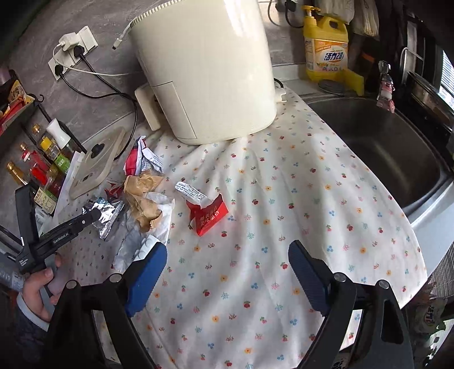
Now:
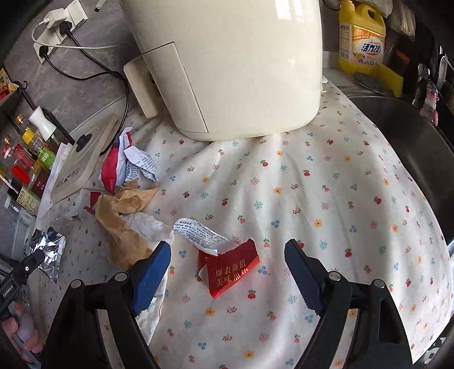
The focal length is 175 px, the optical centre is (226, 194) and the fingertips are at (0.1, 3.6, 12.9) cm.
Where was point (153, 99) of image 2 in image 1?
[157, 116]
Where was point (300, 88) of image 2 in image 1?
[257, 99]
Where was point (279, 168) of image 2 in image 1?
[244, 158]
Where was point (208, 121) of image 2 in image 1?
[196, 130]
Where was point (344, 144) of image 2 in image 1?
[292, 137]
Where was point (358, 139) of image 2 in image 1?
[303, 132]
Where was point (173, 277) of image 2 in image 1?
[173, 230]
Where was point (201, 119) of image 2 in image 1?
[191, 129]
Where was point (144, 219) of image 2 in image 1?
[154, 194]
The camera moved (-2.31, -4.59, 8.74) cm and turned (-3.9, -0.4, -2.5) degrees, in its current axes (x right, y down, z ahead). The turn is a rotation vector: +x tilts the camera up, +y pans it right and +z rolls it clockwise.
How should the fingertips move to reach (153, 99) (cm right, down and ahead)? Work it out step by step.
In image 1: (157, 116)
Lens distortion: too large to triangulate
Estimated depth ≈ 23.3 cm
Right of the camera ≈ -11.8 cm
Down from the camera ≈ -15.2 cm
From the fingertips = (right, down, depth) − fingertips = (-11.8, -15.2, 23.3) − (0.1, 3.6, 12.9) = (-11.9, -18.8, 10.4) cm
If I closed now, would that point be between the fingertips? no
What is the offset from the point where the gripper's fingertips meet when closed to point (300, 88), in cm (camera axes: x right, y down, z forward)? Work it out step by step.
In image 1: (257, 99)
Lens distortion: too large to triangulate
Estimated depth ≈ 14.3 cm
Right of the camera ≈ 7.6 cm
Down from the camera ≈ -10.9 cm
From the fingertips = (right, down, depth) − fingertips = (7.6, -10.9, 14.3) − (0.1, 3.6, 12.9) = (7.5, -14.5, 1.4) cm
If I closed now, would that point be between the fingertips? no
